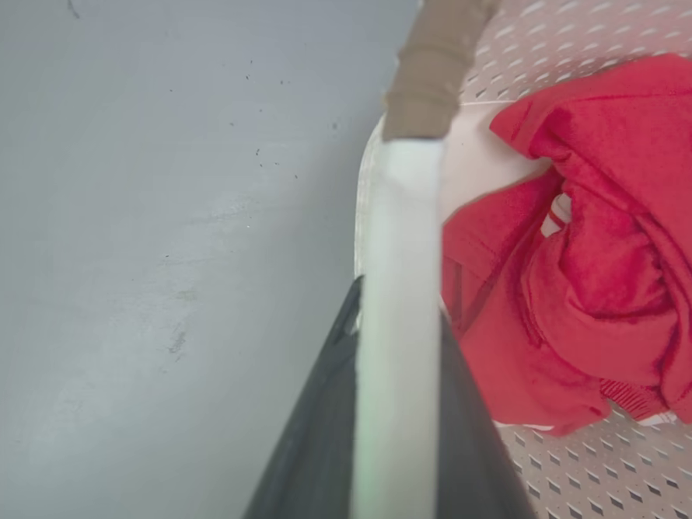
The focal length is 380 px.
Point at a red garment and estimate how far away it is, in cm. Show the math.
Location: (610, 309)
Opposite edges: (609, 71), (616, 402)
Apparent span = √((616 − 609)² + (402 − 71)²) = 331 px
Physical span ≈ 18.6 cm
Distance from the camera = focal length × physical span / apparent span = 380 × 18.6 / 331 = 21.4 cm
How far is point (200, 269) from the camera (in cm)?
32.0
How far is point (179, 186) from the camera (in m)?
0.31
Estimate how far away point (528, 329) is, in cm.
21.0
